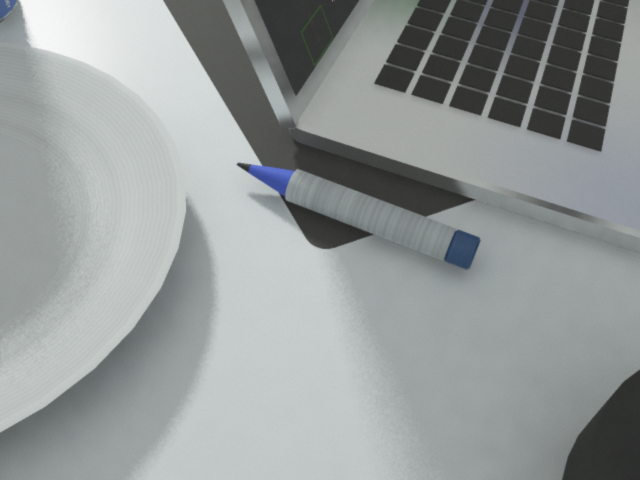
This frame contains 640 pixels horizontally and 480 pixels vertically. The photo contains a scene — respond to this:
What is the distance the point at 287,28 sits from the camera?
0.313 m

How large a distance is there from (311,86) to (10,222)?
146mm

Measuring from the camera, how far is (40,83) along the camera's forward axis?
32.4 cm

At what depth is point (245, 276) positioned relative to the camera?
0.919 feet

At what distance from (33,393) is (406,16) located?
0.271m

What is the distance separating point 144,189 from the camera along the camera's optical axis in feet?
0.940

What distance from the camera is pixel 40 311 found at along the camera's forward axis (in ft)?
0.837

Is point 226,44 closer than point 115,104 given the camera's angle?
No

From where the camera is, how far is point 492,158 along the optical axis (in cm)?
31.6

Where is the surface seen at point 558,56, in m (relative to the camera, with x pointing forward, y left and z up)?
(0.368, -0.125, 0.096)

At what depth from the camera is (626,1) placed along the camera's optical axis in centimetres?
40.8

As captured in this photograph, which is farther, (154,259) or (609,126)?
(609,126)

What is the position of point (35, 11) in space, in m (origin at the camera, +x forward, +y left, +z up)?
(0.382, 0.155, 0.124)

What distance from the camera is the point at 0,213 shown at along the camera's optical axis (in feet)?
0.939

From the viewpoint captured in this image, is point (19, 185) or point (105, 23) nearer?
point (19, 185)

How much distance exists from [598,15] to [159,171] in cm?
26.6

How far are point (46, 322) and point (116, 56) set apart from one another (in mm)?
168

